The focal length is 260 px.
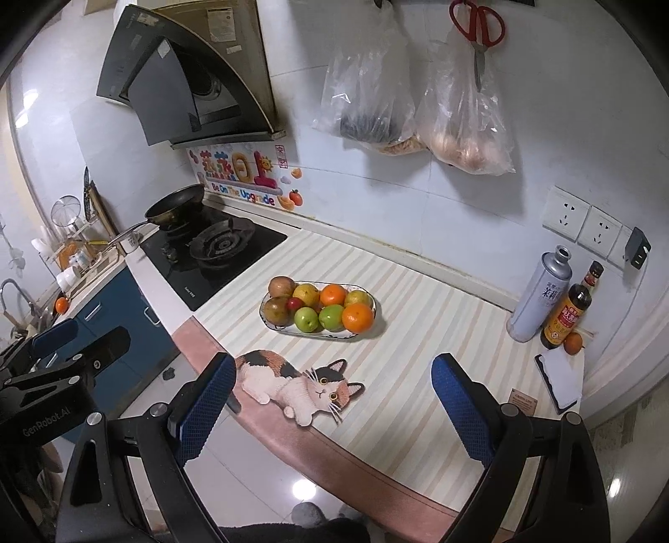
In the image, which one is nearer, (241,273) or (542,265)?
(542,265)

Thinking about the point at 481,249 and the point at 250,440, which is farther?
the point at 250,440

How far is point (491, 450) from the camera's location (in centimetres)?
5.7

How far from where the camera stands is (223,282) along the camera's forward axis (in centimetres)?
72.7

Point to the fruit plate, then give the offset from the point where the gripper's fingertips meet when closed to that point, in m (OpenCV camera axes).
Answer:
(272, 323), offset (-0.137, 0.053, 0.436)

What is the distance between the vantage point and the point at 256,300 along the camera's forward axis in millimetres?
666

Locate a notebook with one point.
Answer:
(563, 378)

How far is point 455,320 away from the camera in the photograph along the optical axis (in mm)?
553

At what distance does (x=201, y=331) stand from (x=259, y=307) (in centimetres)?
17.1

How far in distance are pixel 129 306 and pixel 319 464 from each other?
126.0 cm

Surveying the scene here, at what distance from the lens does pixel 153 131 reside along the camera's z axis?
67.9 cm

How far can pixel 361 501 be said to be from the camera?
1.036 feet

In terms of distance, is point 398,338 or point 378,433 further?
point 398,338

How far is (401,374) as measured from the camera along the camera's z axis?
48.3 cm

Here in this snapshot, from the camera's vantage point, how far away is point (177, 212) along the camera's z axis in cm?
89.1

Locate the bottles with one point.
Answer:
(567, 315)

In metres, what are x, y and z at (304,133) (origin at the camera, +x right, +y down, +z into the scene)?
(-0.078, -0.411, 0.616)

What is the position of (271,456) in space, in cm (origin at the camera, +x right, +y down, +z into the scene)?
(-29.0, 82.0, 100.6)

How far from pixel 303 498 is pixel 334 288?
0.993 m

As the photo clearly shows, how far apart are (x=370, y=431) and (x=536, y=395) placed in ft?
1.207
